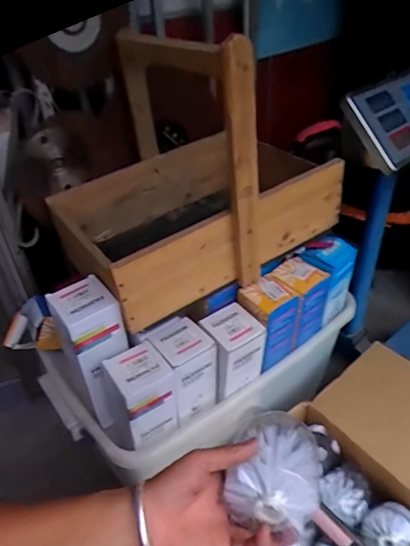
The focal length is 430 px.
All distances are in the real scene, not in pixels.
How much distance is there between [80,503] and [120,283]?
298 millimetres

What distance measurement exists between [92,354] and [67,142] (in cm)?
38.9

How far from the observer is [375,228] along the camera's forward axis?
0.906 m

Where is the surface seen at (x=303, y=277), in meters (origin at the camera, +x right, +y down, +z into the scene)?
(0.168, 0.008, 0.740)

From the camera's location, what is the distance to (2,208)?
0.773m

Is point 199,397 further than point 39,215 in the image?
No

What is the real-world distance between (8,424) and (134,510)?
0.885 m

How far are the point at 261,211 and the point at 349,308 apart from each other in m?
0.346

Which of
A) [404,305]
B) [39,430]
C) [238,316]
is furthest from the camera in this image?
[404,305]

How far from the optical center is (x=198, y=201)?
3.137ft

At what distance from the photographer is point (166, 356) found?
0.646m

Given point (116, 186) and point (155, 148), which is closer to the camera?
point (116, 186)

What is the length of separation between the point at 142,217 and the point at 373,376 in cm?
55.5

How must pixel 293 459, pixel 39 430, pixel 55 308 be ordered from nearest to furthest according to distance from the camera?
pixel 293 459 < pixel 55 308 < pixel 39 430

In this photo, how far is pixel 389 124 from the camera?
72.7 centimetres

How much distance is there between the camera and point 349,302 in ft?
2.870

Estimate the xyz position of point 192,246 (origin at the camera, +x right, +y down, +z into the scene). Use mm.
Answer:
(-18, -39, 638)

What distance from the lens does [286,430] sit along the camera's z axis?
0.412 m

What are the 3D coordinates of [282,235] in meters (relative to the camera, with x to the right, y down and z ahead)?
(0.131, -0.063, 0.727)

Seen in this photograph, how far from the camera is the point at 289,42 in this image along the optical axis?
108.4 centimetres

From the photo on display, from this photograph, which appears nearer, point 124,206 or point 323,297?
point 323,297

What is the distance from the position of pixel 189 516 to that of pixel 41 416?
866 millimetres

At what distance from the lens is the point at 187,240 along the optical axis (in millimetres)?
628
